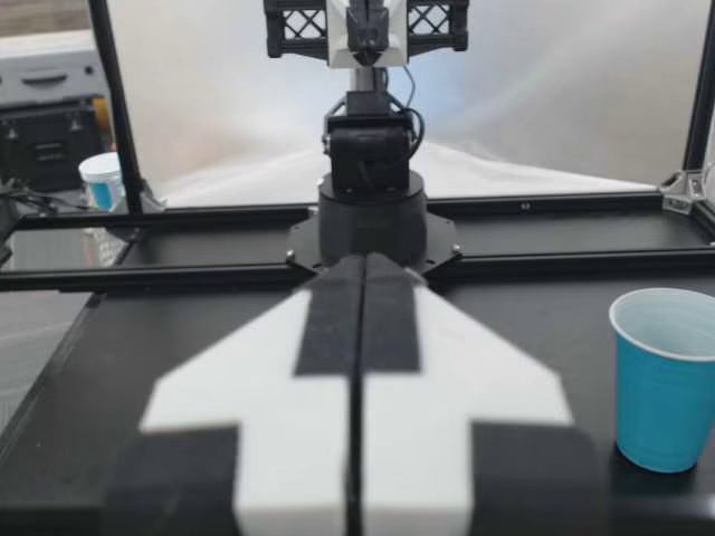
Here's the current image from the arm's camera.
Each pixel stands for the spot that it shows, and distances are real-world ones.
Q: Between point (127, 213) and point (167, 76), how far is it? Tell me briefly.
A: The Euclidean distance from point (167, 76) to point (127, 213) measures 0.194 m.
Q: Which is farther away in this picture, point (164, 87) or point (85, 421)? Answer in a sentence.
A: Between point (164, 87) and point (85, 421), the object deeper in the scene is point (164, 87).
Q: Estimate depth: point (320, 102). Tell me briefly.
A: The camera depth at point (320, 102) is 0.981 m.
Q: distance from point (450, 187) to point (621, 189)? Tell me briefly.
A: The 3D distance between point (450, 187) and point (621, 189) comes to 0.240 m.
Q: Estimate the camera's range to point (167, 76). Answer in a sentence.
A: From the viewpoint of this photo, point (167, 76) is 0.915 m away.
